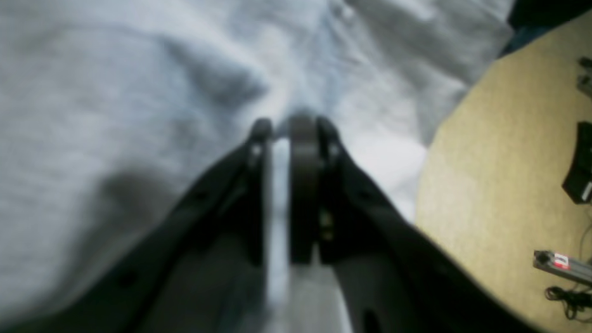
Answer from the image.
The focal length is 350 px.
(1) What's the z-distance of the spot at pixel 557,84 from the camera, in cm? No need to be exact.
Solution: 140 centimeters
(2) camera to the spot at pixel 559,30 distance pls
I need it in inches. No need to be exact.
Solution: 57 inches
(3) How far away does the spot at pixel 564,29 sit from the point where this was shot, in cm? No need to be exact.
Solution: 145 centimeters
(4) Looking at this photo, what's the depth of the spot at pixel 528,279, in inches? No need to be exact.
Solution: 48 inches
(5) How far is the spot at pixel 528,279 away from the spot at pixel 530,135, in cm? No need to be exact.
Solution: 53 centimeters
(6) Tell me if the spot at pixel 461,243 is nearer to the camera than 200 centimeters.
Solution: yes
